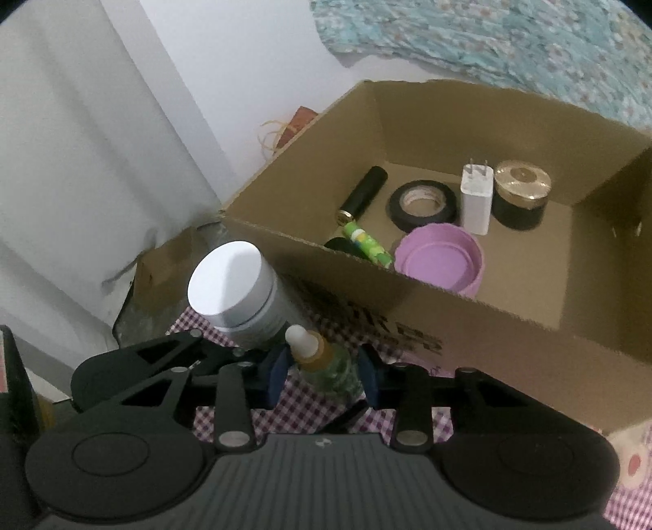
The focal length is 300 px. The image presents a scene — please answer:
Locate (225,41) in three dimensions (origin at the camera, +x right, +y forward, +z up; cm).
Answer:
(-25.0, 57.4, 60.4)

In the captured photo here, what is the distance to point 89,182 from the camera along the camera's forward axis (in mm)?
735

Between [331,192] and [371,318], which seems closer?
[371,318]

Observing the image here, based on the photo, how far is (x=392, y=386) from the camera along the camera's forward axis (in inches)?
3.58

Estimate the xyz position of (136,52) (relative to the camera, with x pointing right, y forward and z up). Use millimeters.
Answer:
(-521, 553, 632)

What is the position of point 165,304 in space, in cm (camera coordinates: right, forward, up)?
(-57.2, 100.4, -9.2)

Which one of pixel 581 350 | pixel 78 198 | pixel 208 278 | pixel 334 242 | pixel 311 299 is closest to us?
pixel 581 350

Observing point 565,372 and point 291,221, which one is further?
point 291,221

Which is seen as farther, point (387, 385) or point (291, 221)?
point (291, 221)

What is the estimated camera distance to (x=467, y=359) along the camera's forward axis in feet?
0.51

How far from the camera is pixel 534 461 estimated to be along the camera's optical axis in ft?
0.14

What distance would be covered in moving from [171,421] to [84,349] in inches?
42.39

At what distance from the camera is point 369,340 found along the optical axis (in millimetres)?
214

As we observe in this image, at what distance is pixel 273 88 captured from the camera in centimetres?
74.8

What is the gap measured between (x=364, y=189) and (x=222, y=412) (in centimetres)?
26.1

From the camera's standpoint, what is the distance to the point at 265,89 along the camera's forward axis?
0.73 m

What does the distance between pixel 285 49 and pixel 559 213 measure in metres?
0.85

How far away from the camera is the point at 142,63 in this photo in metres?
0.59

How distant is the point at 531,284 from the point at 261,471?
23.3 cm

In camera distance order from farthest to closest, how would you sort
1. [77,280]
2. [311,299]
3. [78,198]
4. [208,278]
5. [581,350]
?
1. [77,280]
2. [78,198]
3. [311,299]
4. [208,278]
5. [581,350]

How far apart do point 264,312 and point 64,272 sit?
1074 millimetres

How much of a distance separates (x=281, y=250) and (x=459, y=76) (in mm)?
878

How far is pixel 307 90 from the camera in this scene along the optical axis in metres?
0.83
